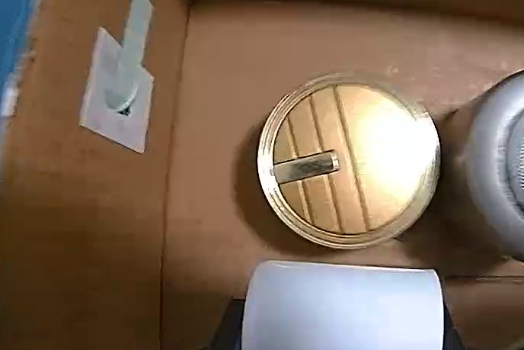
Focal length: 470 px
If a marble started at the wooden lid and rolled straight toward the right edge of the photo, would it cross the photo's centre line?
No

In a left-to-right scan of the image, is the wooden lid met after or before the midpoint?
After

